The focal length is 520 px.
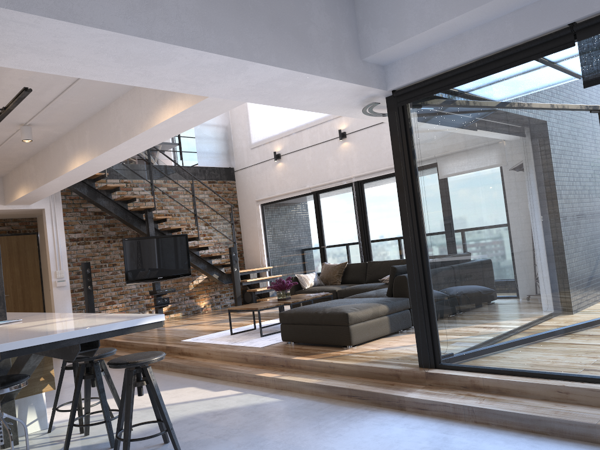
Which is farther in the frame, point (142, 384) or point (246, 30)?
point (142, 384)

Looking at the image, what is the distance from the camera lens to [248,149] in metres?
10.9

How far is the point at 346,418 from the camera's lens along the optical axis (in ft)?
11.6

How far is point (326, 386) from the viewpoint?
4.07 meters

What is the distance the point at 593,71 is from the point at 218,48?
2057 mm

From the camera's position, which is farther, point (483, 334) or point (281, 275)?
point (281, 275)

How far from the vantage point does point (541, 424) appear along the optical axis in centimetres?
288

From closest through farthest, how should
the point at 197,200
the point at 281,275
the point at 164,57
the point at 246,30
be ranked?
the point at 164,57 < the point at 246,30 < the point at 197,200 < the point at 281,275

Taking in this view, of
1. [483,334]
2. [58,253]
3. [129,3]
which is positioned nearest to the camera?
[129,3]

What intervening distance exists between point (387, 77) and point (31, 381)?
11.8 feet

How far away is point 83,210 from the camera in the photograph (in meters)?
8.95

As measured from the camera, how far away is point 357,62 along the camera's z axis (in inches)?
141

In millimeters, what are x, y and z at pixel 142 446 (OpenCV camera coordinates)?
(-1051, 1418, 3456)

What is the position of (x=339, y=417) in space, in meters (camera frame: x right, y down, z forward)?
(0.27, 1.27, 3.57)

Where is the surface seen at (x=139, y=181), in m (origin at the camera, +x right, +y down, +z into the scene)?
(-2.68, -0.86, 8.68)

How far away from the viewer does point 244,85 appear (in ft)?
10.8

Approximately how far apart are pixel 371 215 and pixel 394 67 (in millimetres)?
5117

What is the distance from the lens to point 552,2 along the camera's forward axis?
2.93 meters

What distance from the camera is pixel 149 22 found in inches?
98.2

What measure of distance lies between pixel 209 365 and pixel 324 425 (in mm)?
2228

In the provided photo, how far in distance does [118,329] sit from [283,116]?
785 cm

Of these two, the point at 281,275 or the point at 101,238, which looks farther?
the point at 281,275

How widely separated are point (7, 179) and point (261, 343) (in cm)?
500
